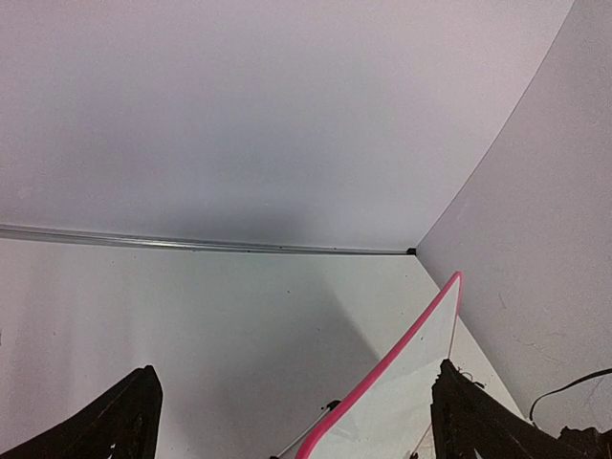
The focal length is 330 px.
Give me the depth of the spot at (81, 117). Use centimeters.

38.6 cm

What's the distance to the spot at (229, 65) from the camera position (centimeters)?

42.6 cm

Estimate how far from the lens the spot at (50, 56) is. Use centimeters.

30.9 cm

